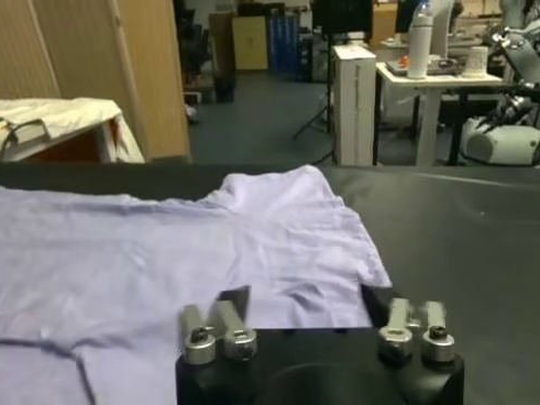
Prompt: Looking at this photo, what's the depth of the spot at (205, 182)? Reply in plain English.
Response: Close to 0.55 metres.

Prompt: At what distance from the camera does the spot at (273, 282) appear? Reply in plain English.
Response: I'd estimate 0.33 metres.

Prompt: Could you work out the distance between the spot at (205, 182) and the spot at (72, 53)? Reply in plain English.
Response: I'd say 2.05 metres.

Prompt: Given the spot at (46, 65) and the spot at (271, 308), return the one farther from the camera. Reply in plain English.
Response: I think the spot at (46, 65).

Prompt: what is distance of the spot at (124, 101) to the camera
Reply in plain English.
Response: Estimated at 2.18 metres.

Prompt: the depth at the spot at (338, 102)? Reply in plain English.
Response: Around 1.26 metres.

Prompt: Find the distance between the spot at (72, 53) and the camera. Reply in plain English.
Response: About 2.12 metres.

